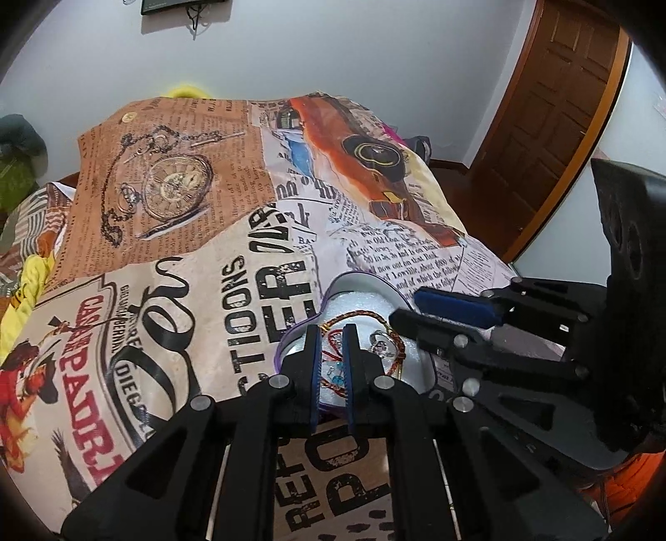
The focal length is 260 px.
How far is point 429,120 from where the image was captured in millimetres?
1479

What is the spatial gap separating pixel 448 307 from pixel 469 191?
6.670 feet

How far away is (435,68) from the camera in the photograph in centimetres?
113.6

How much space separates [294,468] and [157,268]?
0.935 feet

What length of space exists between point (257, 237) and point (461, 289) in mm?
210

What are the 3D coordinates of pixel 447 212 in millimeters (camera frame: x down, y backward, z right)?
(-123, -525, 254)

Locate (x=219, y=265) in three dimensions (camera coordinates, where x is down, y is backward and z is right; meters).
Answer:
(-0.002, -0.212, -0.101)

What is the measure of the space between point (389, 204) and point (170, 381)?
457mm

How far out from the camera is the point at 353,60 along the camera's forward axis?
1.012 m

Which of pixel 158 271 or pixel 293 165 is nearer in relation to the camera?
pixel 158 271

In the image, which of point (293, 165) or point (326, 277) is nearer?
point (326, 277)

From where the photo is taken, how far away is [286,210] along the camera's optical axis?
1.012 ft

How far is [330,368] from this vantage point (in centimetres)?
15.1

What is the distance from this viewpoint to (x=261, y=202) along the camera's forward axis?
34.7 centimetres

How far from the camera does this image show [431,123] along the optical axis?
1.514 m

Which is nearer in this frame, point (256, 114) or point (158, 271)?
point (158, 271)

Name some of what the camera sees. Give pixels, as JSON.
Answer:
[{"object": "newspaper-print spread", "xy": [233, 233]}, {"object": "wooden door", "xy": [554, 99]}, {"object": "silver ring", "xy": [380, 344]}]

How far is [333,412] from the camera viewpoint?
0.145 metres
